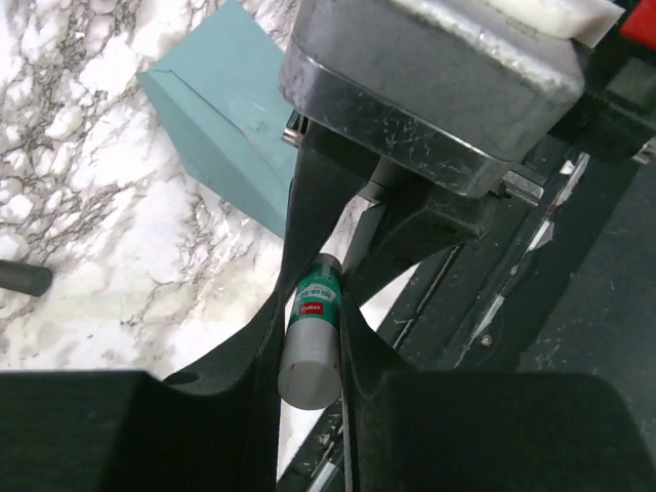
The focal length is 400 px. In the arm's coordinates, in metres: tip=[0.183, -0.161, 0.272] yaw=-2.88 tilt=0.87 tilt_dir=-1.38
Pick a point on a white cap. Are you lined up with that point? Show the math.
White cap: pixel (311, 347)
Spot straight below the gripper: (303, 268)
Gap right in the picture ≈ -0.002 m
Gap up in the picture ≈ -0.005 m
Picture right, in the arm's axes = (cos(yaw), sin(yaw)) = (cos(-2.88), sin(-2.88)) = (-0.966, -0.259)
Picture up, in the arm's axes = (-sin(yaw), cos(yaw)) = (0.259, -0.966)
Move = gap right * picture right + gap up * picture up = -0.002 * (-0.966, -0.259) + (-0.005) * (0.259, -0.966) = (0.001, 0.005) m
New position = tip + move = (0.183, -0.161) + (0.001, 0.005) = (0.184, -0.156) m
Length of the move = sqrt(0.001^2 + 0.005^2) = 0.005 m
Lined up (within 0.02 m)? 0.005 < 0.02, so yes
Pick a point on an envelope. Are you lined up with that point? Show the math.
Envelope: pixel (219, 105)
Spot straight below the gripper: (303, 268)
Gap right in the picture ≈ -0.082 m
Gap up in the picture ≈ 0.160 m
Picture right, in the arm's axes = (cos(yaw), sin(yaw)) = (cos(-2.88), sin(-2.88)) = (-0.966, -0.259)
Picture up, in the arm's axes = (-sin(yaw), cos(yaw)) = (0.259, -0.966)
Move = gap right * picture right + gap up * picture up = -0.082 * (-0.966, -0.259) + 0.160 * (0.259, -0.966) = (0.121, -0.133) m
New position = tip + move = (0.183, -0.161) + (0.121, -0.133) = (0.304, -0.294) m
Length of the move = sqrt(0.121^2 + (-0.133)^2) = 0.180 m
Lined up (within 0.02 m)? 0.180 >= 0.02, so no
